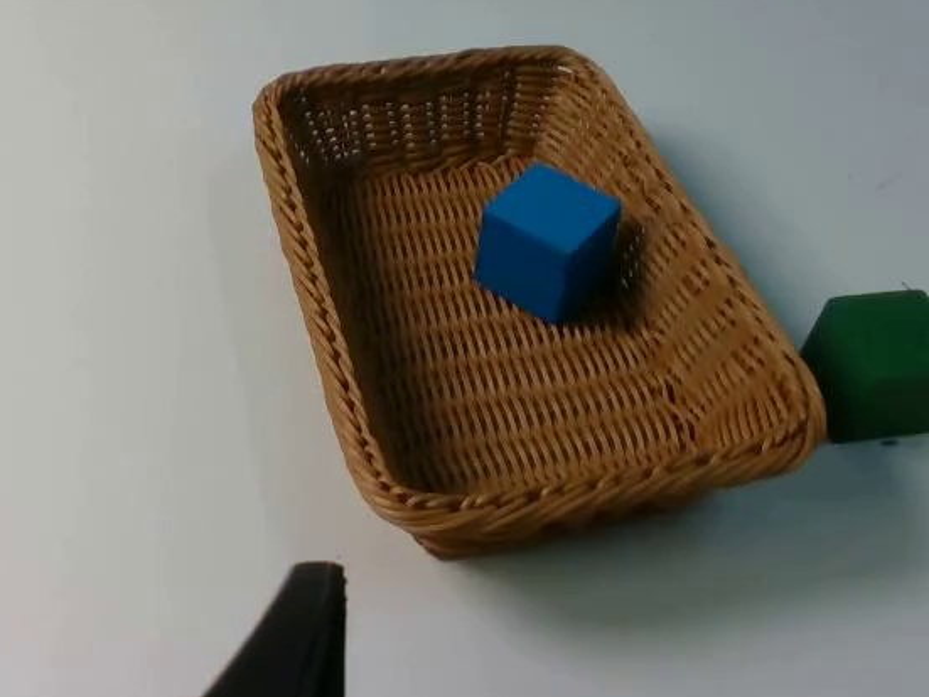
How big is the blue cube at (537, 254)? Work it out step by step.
Physical span ≈ 6.7 cm
Edge pixels: (514, 301), (574, 180)
Span in pixels = √((574 − 514)² + (301 − 180)²) = 135 px
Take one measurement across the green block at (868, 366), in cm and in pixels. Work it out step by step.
Physical span ≈ 6.6 cm
Edge pixels: (862, 296), (875, 437)
Span in pixels = √((875 − 862)² + (437 − 296)²) = 142 px
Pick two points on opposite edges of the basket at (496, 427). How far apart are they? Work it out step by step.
Physical span ≈ 19.7 cm
Edge pixels: (311, 337), (707, 225)
Span in pixels = √((707 − 311)² + (337 − 225)²) = 412 px
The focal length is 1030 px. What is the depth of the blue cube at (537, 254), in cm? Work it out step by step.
Depth = focal length × physical span ÷ span in pixels = 1030 × 6.7 ÷ 135 = 51.1 cm
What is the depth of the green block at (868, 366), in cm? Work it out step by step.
Depth = focal length × physical span ÷ span in pixels = 1030 × 6.6 ÷ 142 = 47.9 cm
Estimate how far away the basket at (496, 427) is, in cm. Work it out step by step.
Depth = focal length × physical span ÷ span in pixels = 1030 × 19.7 ÷ 412 = 49.2 cm
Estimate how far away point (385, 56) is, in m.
0.701
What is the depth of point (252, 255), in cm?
56.7
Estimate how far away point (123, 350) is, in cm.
51.8
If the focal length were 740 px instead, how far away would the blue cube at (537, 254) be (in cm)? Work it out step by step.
Depth = focal length × physical span ÷ span in pixels = 740 × 6.7 ÷ 135 = 36.7 cm
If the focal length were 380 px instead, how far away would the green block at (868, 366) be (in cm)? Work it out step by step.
Depth = focal length × physical span ÷ span in pixels = 380 × 6.6 ÷ 142 = 17.7 cm
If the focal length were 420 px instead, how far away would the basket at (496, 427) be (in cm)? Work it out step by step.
Depth = focal length × physical span ÷ span in pixels = 420 × 19.7 ÷ 412 = 20.1 cm
